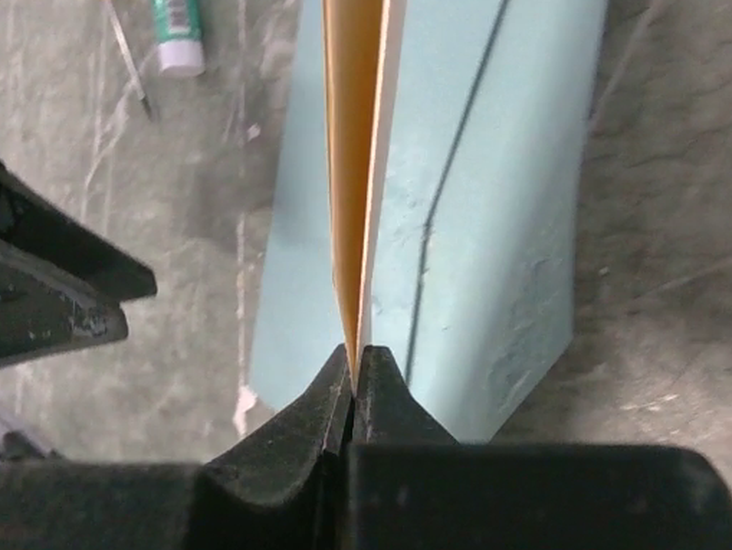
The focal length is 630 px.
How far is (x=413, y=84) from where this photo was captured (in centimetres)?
21.3

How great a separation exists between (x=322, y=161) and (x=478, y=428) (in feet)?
0.385

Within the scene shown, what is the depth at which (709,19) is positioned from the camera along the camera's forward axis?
15.1 cm

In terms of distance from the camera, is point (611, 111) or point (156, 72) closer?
point (611, 111)

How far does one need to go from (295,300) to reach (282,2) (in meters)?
0.122

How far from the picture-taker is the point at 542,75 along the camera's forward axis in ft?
0.593

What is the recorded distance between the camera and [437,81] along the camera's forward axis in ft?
0.674

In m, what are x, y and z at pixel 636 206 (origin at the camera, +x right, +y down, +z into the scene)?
(0.074, -0.019, 0.169)

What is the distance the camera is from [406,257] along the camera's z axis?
0.734 feet

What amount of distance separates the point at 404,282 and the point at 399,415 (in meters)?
0.130

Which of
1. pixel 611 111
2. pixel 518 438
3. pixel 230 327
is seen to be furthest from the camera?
pixel 230 327

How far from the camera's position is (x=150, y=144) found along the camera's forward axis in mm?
341

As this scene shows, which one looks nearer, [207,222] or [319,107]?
[319,107]

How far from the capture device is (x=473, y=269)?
0.672ft

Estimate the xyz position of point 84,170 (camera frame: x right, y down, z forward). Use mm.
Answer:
(-178, -66, 400)

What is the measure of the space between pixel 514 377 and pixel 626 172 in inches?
2.86

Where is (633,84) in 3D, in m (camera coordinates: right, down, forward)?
(0.072, -0.051, 0.165)

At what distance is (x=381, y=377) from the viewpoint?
0.385 ft

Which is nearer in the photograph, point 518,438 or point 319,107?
point 518,438

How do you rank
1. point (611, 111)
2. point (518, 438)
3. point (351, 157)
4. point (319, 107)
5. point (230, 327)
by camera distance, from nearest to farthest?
point (351, 157) → point (611, 111) → point (518, 438) → point (319, 107) → point (230, 327)

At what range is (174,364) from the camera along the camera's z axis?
1.163 feet

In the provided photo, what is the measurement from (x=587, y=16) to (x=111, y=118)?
28.6 centimetres

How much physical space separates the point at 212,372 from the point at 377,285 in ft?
0.440
